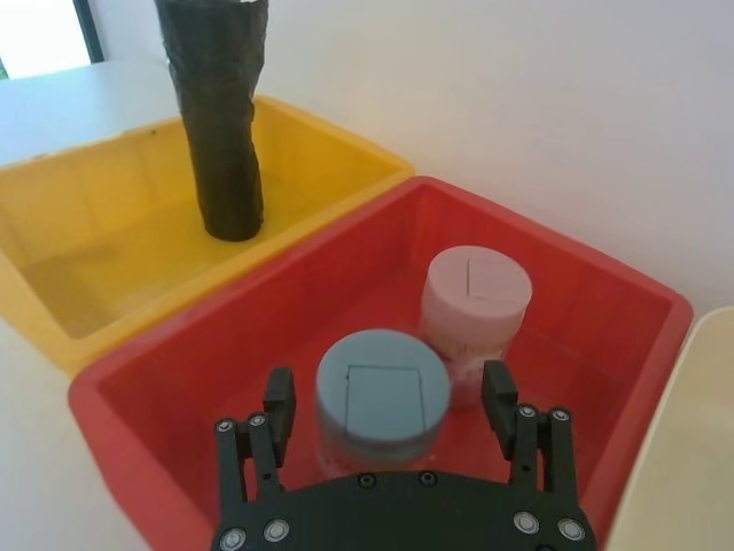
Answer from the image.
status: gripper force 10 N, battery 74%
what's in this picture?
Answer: A robot gripper is over a red bin holding two lidded containers, with a yellow bin and a dark, wrapped-looking object next to it.
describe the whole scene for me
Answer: Open plastic bins sit side by side on a white surface against a pale wall. The red one in the middle holds two lidded containers, one with a blue-grey top and one with a pink top, and the black gripper is at the bottom of the view. A tall dark object stands at the yellow bin on the left, and part of a cream-coloured bin shows on the right.
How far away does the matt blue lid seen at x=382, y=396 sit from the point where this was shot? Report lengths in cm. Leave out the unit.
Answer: 16.2
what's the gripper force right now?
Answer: The gripper force is 10 N.
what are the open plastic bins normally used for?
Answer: Storing or sorting small items.
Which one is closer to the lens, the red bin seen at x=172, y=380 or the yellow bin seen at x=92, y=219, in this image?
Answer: red bin
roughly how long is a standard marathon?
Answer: About 42.2 km.
